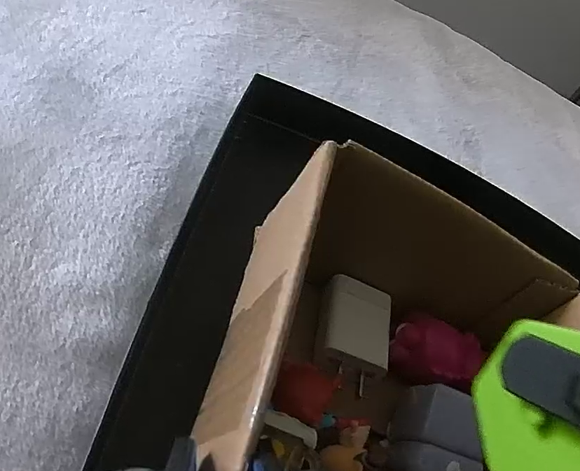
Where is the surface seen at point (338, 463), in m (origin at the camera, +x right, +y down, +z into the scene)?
(0.022, 0.094, 0.202)

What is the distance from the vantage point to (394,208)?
22.1 cm

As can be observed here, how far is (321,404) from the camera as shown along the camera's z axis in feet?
0.690

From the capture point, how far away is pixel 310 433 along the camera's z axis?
7.91 inches

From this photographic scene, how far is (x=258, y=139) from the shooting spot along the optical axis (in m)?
0.336

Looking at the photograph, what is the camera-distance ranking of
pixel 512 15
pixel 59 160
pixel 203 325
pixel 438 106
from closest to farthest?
pixel 203 325 < pixel 59 160 < pixel 438 106 < pixel 512 15

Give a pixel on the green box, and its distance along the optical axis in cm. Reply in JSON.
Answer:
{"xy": [534, 427], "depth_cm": 13.2}

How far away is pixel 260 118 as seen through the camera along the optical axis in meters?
0.348

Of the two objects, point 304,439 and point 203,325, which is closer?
point 304,439

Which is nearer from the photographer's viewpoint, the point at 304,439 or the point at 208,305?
the point at 304,439

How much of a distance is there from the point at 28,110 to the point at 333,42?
309 mm

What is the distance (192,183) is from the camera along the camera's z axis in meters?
0.295

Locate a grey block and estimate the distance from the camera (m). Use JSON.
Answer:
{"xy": [439, 420], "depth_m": 0.206}

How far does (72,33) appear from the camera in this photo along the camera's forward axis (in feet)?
1.195

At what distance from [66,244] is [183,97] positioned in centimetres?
14.9

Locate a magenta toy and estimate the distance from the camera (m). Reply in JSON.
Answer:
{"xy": [436, 347], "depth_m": 0.242}

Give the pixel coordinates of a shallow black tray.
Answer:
(162, 308)

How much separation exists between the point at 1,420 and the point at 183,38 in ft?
1.078

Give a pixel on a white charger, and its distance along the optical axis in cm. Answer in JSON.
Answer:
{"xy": [355, 329], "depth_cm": 24.1}

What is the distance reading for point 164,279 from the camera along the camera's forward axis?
0.227 m

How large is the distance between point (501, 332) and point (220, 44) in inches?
12.27

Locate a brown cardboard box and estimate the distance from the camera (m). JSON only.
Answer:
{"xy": [408, 238], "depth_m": 0.234}

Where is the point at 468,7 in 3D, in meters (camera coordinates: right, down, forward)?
(0.554, -0.713, 1.431)
